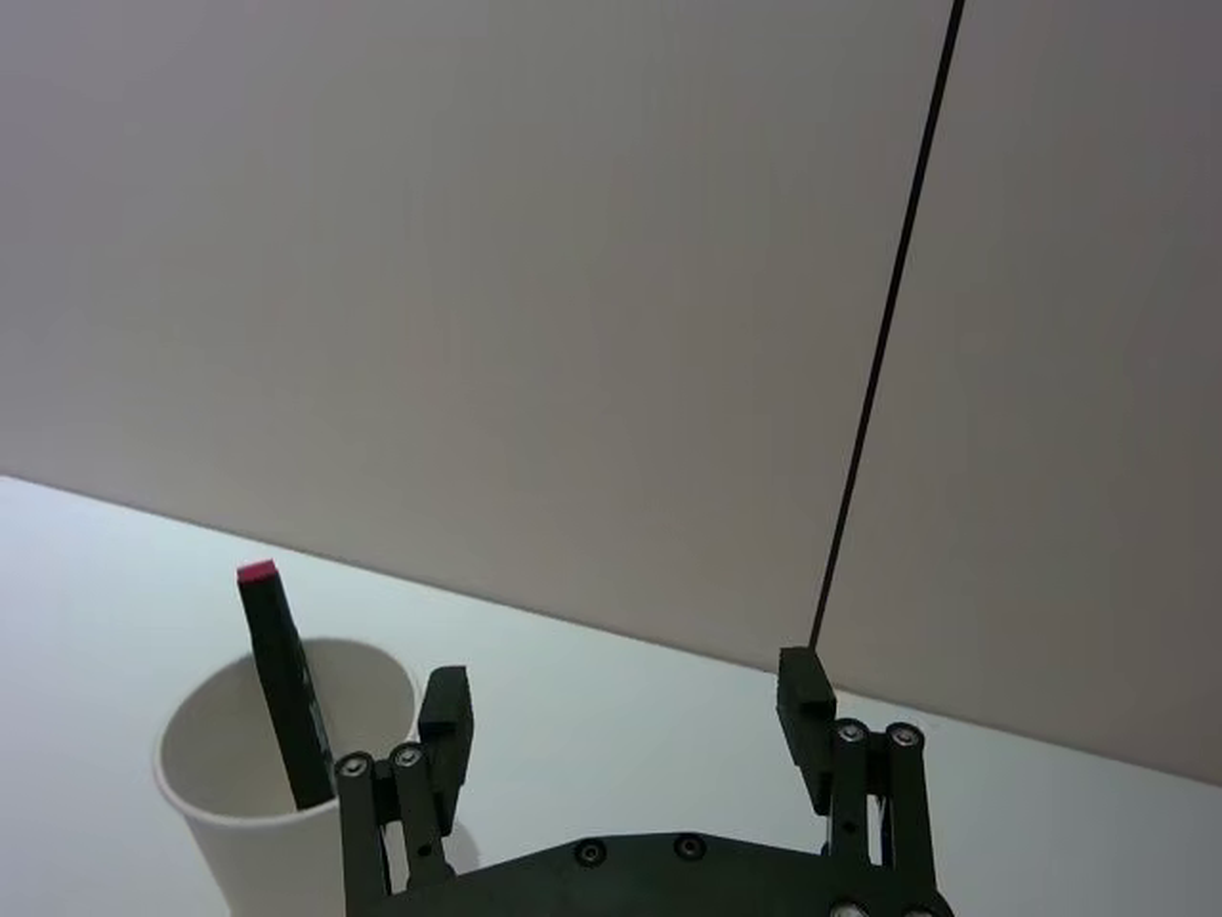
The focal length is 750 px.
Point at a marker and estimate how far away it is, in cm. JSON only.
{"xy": [281, 663], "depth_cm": 28.7}
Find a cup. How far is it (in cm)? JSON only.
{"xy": [273, 854], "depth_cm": 23.7}
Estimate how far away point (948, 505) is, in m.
0.39
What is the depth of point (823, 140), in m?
0.33
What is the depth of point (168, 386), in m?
0.52
